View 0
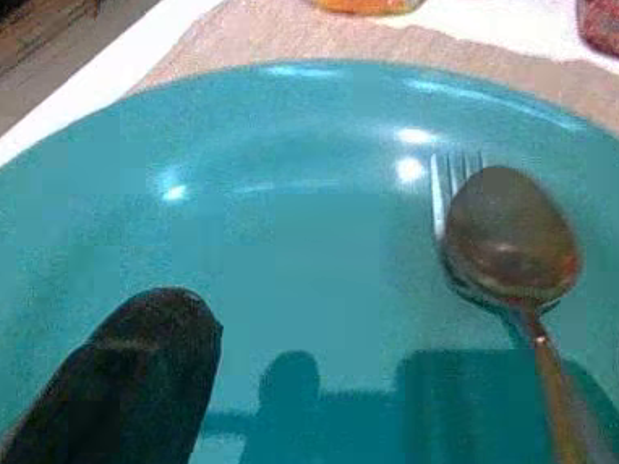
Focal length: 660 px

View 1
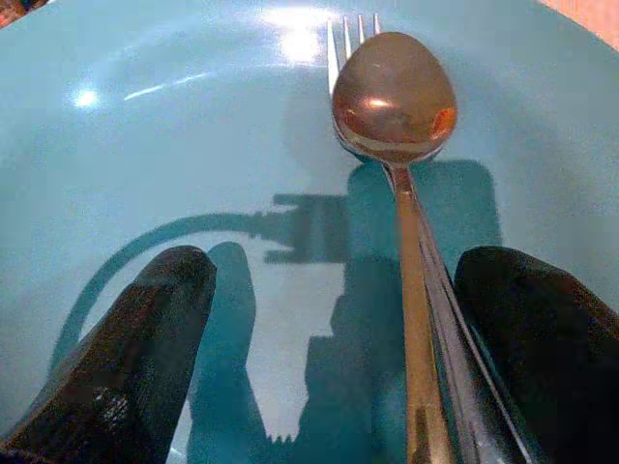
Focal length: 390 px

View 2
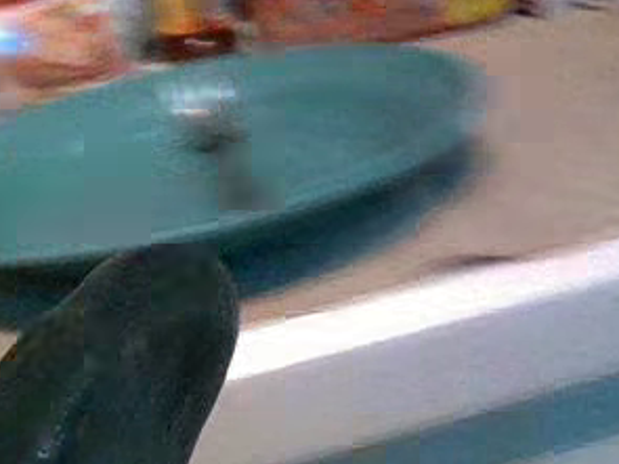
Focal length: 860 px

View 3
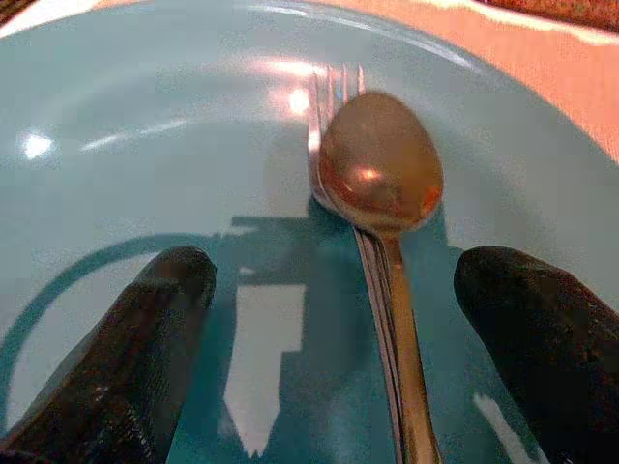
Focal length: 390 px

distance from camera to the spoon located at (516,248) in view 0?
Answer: 186 millimetres
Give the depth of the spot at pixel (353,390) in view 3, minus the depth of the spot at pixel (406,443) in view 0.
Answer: -57 millimetres
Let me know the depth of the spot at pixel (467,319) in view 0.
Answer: 183 millimetres
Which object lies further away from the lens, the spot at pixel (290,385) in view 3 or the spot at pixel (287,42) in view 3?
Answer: the spot at pixel (287,42) in view 3
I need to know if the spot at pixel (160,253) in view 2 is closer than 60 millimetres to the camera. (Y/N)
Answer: N
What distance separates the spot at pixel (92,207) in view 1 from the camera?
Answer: 123 millimetres
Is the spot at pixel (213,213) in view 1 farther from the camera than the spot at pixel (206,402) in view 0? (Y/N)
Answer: Y
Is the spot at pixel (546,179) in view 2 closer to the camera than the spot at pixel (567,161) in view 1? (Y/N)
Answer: N
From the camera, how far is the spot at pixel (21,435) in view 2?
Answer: 66 millimetres
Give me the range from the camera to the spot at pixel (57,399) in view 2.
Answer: 69 millimetres
